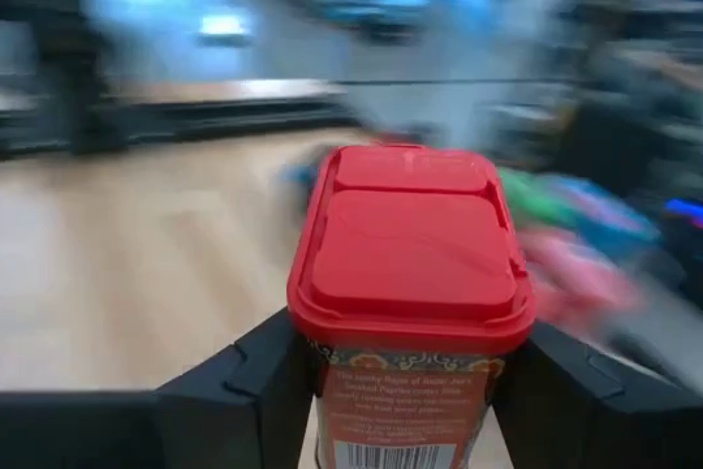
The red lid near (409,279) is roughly 0.046 meters across.
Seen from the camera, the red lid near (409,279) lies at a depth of 0.081 meters.
